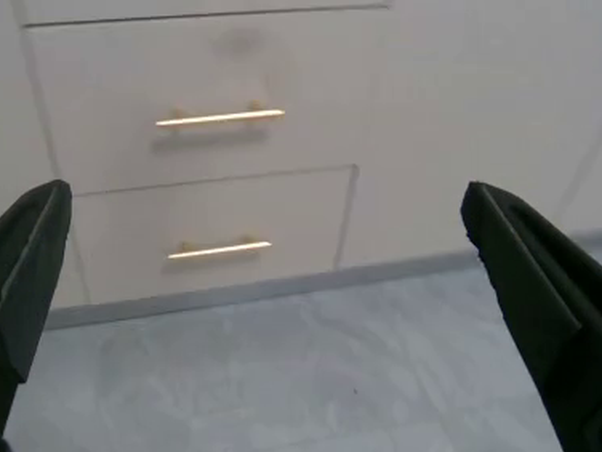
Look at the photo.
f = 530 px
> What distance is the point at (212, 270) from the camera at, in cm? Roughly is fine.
88 centimeters.
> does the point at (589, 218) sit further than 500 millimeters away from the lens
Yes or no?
Yes.
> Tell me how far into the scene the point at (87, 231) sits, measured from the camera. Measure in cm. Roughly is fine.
72 centimeters.
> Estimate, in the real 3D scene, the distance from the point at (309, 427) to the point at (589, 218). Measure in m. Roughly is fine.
0.71 meters.
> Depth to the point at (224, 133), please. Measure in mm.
693 millimeters.
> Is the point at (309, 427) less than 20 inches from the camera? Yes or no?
No.
